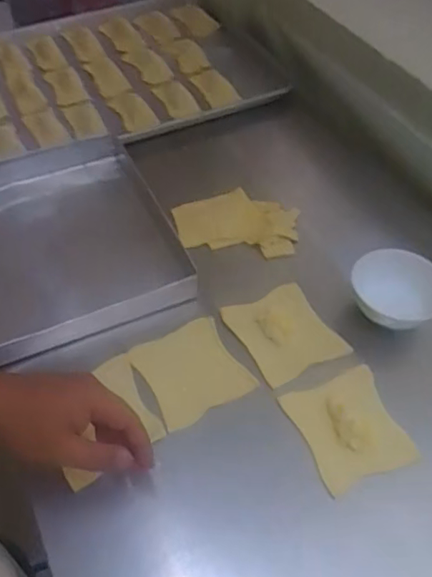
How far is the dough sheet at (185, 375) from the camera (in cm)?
60.2
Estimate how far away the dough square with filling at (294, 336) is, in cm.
62.9
